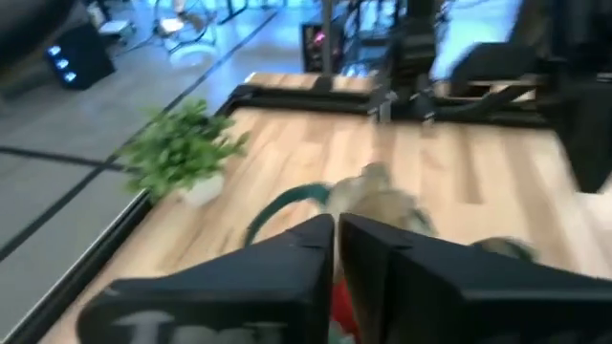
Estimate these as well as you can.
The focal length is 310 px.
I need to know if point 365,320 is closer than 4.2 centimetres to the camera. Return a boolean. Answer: False
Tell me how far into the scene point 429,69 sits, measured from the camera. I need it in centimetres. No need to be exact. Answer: 57
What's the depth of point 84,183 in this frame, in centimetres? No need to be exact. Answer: 190
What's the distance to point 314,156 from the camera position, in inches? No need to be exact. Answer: 22
